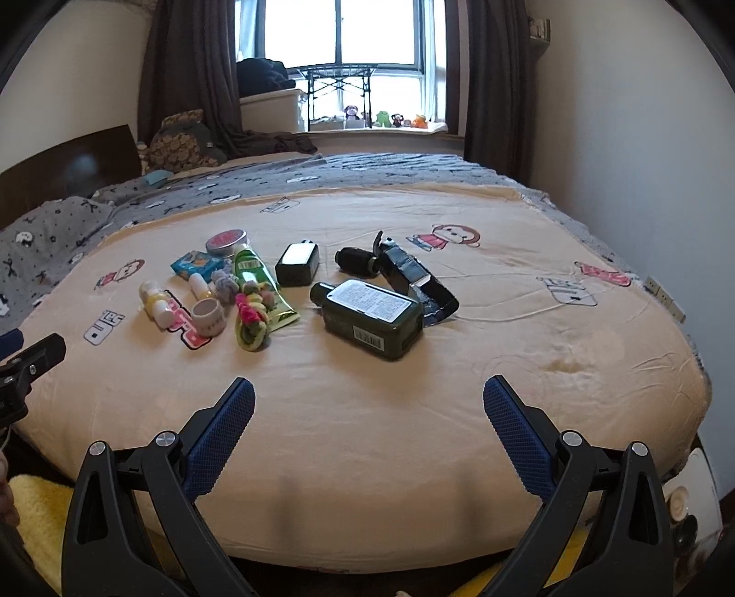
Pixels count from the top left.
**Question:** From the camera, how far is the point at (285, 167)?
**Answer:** ~982 mm.

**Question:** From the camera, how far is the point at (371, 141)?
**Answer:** ~1532 mm.

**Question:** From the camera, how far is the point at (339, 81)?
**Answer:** ~1604 mm.

